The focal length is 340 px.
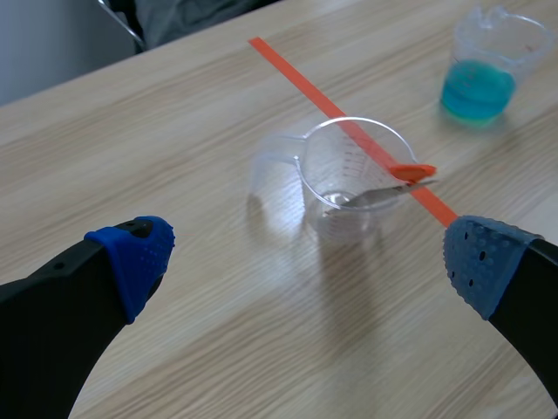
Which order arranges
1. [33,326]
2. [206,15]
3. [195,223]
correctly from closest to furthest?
[33,326], [195,223], [206,15]

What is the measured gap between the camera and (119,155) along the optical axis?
385mm

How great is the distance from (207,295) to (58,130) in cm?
28.3

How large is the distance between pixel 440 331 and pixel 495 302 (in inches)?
8.91

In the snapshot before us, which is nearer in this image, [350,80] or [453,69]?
[453,69]

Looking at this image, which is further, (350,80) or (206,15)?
(206,15)

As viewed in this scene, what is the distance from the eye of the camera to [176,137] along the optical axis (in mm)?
398

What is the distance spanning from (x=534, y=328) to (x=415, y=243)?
0.845 feet

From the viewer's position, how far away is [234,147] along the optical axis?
391 mm

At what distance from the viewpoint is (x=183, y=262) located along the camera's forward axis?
1.047 feet

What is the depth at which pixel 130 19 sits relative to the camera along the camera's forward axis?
81.8 centimetres

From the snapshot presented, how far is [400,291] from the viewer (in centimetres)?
30.4

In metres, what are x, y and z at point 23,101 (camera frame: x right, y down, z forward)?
(-0.329, -0.146, 0.432)

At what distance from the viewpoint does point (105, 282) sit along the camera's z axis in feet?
0.27

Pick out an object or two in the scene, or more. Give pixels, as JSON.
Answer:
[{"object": "clear beaker", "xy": [354, 179]}]

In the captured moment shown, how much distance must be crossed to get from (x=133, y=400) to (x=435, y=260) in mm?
282

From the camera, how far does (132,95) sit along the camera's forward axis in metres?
0.43

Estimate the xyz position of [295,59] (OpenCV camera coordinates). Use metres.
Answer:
(0.018, -0.215, 0.469)
